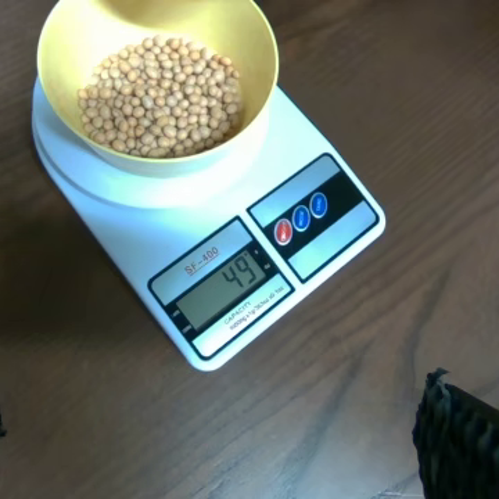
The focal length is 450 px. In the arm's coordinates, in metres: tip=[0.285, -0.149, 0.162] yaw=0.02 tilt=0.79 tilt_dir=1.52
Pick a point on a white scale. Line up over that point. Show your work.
White scale: at (225, 237)
Where the gripper would land: (189, 406)
Offset right in the image ≈ 0.018 m
Offset up in the image ≈ 0.093 m
Image right, in the arm's axes = (cos(yaw), sin(yaw)) = (cos(0.02), sin(0.02)) = (1.000, 0.020)
Image up, in the arm's axes = (-sin(yaw), cos(yaw)) = (-0.020, 1.000)
Move = offset right × image right + offset up × image up = 0.018 × (1.000, 0.020) + 0.093 × (-0.020, 1.000) = (0.016, 0.093) m
New position = tip + move = (0.285, -0.149) + (0.016, 0.093) = (0.301, -0.056) m
Distance to move = √(0.016² + 0.093²) = 0.094 m
Lined up before moving (within 0.02 m)? 0.094 ≥ 0.02, so no
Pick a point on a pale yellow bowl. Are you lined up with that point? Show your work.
Pale yellow bowl: at (92, 27)
Where the gripper would land: (189, 406)
Offset right in the image ≈ -0.060 m
Offset up in the image ≈ 0.195 m
Image right, in the arm's axes = (cos(yaw), sin(yaw)) = (cos(0.02), sin(0.02)) = (1.000, 0.020)
Image up, in the arm's axes = (-sin(yaw), cos(yaw)) = (-0.020, 1.000)
Move = offset right × image right + offset up × image up = -0.060 × (1.000, 0.020) + 0.195 × (-0.020, 1.000) = (-0.064, 0.194) m
New position = tip + move = (0.285, -0.149) + (-0.064, 0.194) = (0.221, 0.045) m
Distance to move = √((-0.064)² + 0.194²) = 0.204 m
Lined up (within 0.02 m)? 0.204 ≥ 0.02, so no
